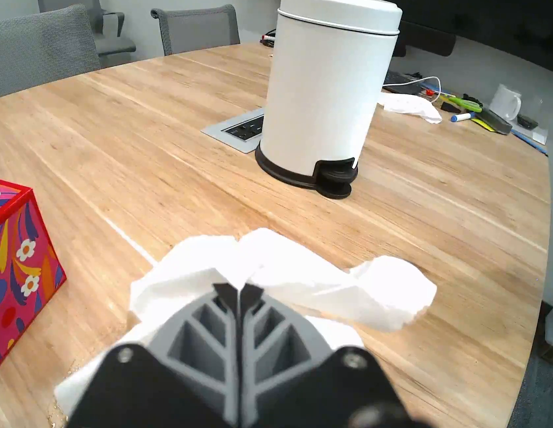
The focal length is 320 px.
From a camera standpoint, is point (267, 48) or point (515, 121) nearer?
point (515, 121)

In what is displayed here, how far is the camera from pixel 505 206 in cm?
56.9

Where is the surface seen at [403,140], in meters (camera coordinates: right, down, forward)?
(0.290, -0.164, 0.726)

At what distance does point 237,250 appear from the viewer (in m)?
0.117

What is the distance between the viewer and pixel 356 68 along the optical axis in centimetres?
40.5

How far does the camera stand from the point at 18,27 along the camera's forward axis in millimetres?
668

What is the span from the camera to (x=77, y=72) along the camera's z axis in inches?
32.26

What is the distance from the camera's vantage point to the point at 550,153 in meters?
1.057

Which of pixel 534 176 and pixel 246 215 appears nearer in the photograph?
pixel 246 215

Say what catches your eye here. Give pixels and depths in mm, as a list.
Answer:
- tissue [322, 288]: 114 mm

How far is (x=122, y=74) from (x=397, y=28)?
0.735m

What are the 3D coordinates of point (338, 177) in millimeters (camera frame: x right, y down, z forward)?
(93, -53, 478)

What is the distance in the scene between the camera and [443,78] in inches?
46.39

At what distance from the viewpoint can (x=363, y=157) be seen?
626 mm

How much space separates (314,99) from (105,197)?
319 mm

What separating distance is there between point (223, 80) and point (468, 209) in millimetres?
683

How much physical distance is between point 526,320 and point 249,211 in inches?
14.87

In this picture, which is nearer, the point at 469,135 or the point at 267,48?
the point at 469,135
